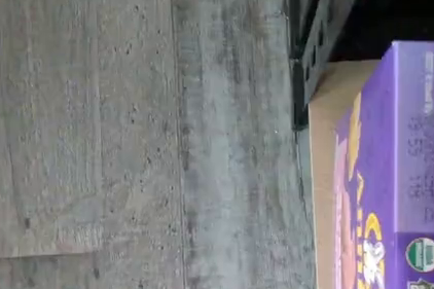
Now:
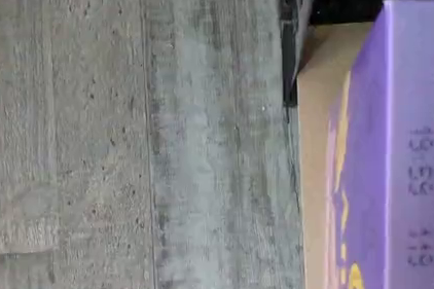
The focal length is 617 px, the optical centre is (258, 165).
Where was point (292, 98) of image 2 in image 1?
[302, 122]
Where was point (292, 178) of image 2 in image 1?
[300, 190]
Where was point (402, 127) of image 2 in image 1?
[404, 115]
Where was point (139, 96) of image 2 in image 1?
[172, 121]
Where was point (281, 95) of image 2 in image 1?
[291, 120]
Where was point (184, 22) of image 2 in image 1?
[210, 60]
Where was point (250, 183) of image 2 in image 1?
[265, 194]
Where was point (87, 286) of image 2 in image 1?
[127, 282]
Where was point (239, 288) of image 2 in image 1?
[255, 283]
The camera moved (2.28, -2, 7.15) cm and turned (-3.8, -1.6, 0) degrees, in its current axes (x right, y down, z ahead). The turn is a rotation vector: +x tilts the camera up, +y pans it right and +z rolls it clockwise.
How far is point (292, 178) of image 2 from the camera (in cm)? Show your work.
Match in image 1: (300, 190)
Lens distortion: small
Without the rotation = (300, 190) rotated by (3.8, 1.6, 0) degrees = (317, 149)
Parallax in y = 149 - 178 = -29 px
Pixels from centre = 149 - 165 = -16 px
Depth = (focal length · move down - pixels from centre · move ahead) / parallax = (617 · (-2) - (-16) · 7.15) / (-29) = (-1234 - (-114.4)) / (-29) = -1119.6 / (-29) = 38.6 cm
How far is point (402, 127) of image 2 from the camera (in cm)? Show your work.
Match in image 1: (404, 115)
Lens distortion: small
Without the rotation = (404, 115) rotated by (3.8, 1.6, 0) degrees = (424, 73)
Parallax in y = 73 - 127 = -54 px
Pixels from centre = 73 - 165 = -92 px
Depth = (focal length · move down - pixels from centre · move ahead) / parallax = (617 · (-2) - (-92) · 7.15) / (-54) = (-1234 - (-657.8)) / (-54) = -576.2 / (-54) = 10.7 cm
